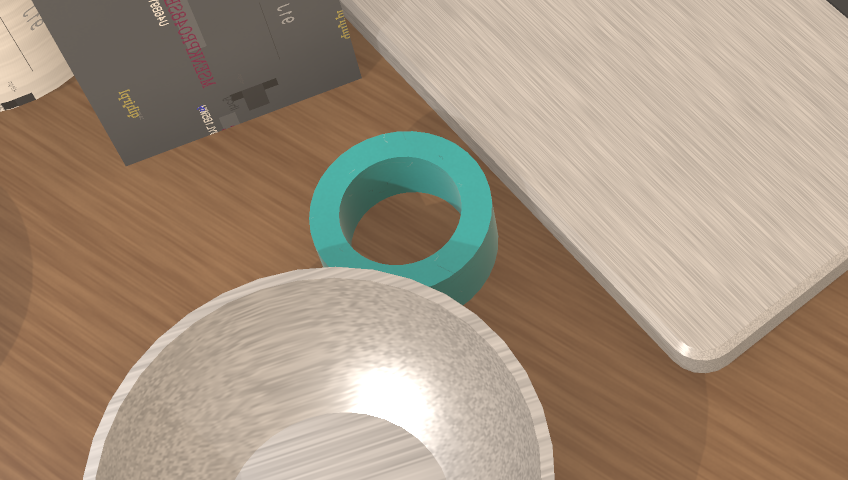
[request] Give me the depth of pixel x=813, y=202. I need it in centimeters. A rough figure will do. Say it as you would aloud.
[reply] forty-one centimetres
[request] Compute the depth of pixel x=586, y=117 in camera coordinates. I need it in centimeters. A rough figure will do. Say it as you would aloud.
[reply] forty-three centimetres
[request] Distance, pixel x=820, y=391 to pixel x=586, y=117 (centimeters)? A rough figure will do. Say it as you would aloud.
[reply] nine centimetres
[request] If you stretched a string from pixel x=771, y=322 straight to pixel x=813, y=202, how long would it be (centimeters)? A rough figure will do. Say it as you would aloud.
[reply] three centimetres
